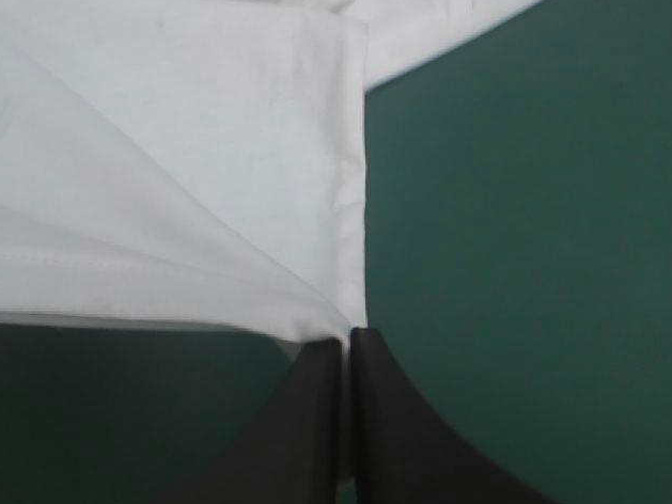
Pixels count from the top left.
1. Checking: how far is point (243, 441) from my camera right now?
around 8 cm
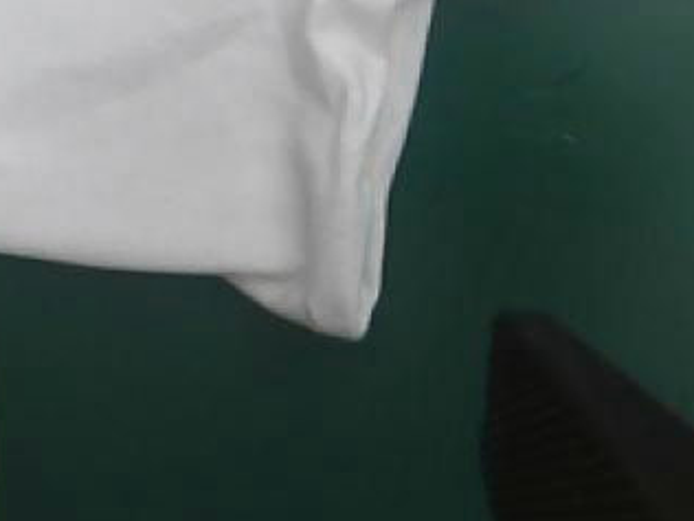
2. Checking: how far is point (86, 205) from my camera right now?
around 20 cm
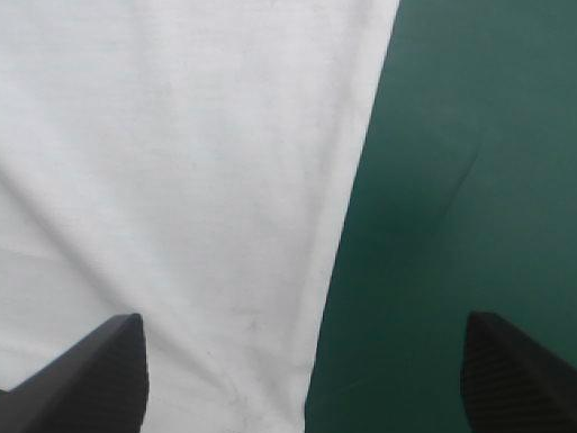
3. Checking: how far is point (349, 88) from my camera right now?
around 19 cm
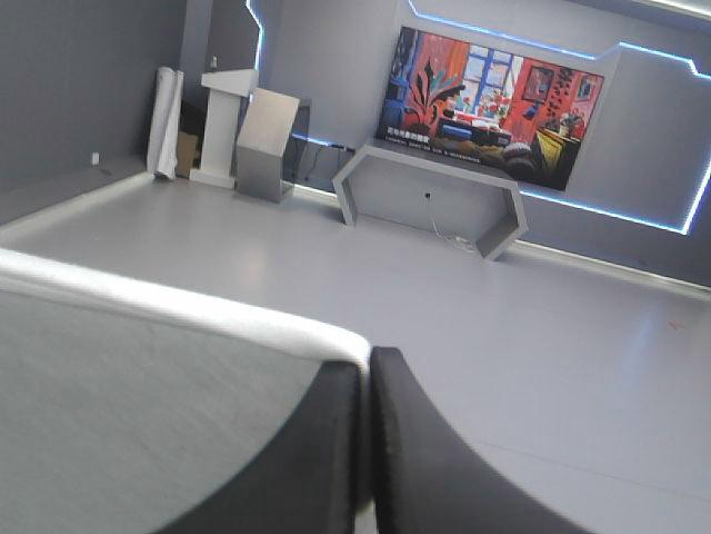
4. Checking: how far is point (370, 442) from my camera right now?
around 11 cm
